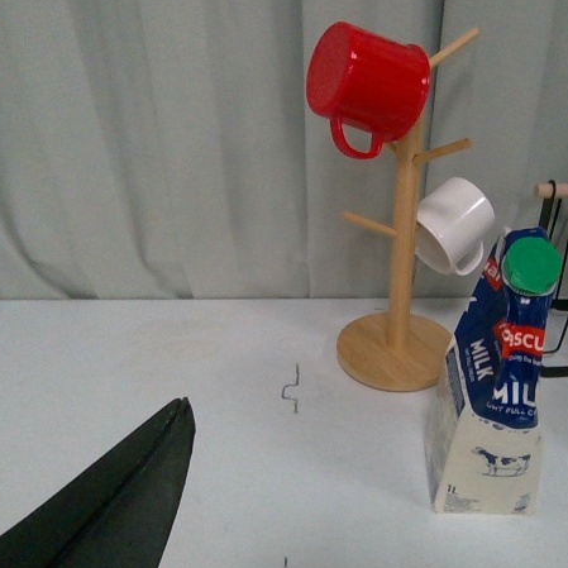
> gripper right or left of the cup?
A: right
B: left
B: left
> The wooden mug tree is the destination. Which way should the green cap at <534, 263> be pushed: left or right?
A: left
B: right
A: left
> fingertips short of the wooden mug tree after moving the gripper 0.16 meters forward?
A: Yes
B: No
A: Yes
> On the screen, to get to the green cap at <534, 263>, which vertical direction does the wooden mug tree need to take?
A: down
B: up
B: up
> For the green cap at <534, 263> to reach the cup, which depth direction relative to the camera is needed: farther or closer?
A: farther
B: closer
A: farther
